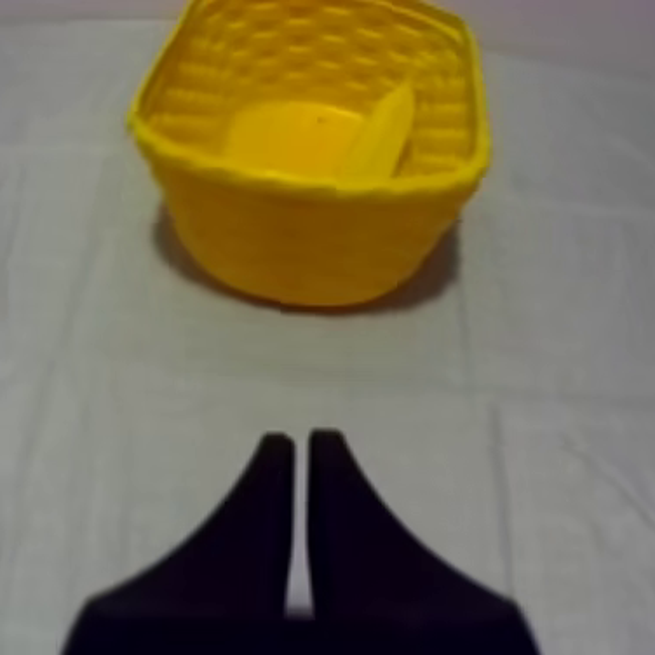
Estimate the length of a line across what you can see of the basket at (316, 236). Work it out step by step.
Real size ≈ 16.4 cm
Edge pixels: (141, 154), (490, 154)
Size in the image = 490 − 141 = 349 px
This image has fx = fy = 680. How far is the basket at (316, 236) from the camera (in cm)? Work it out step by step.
Depth = focal length × real size / size in the image = 680 × 16.4 / 349 = 32.0 cm
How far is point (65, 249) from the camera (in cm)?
38.5
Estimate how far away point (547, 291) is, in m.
0.41
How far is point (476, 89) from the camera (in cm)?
35.8
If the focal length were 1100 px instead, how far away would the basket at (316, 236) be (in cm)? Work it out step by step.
Depth = focal length × real size / size in the image = 1100 × 16.4 / 349 = 51.7 cm
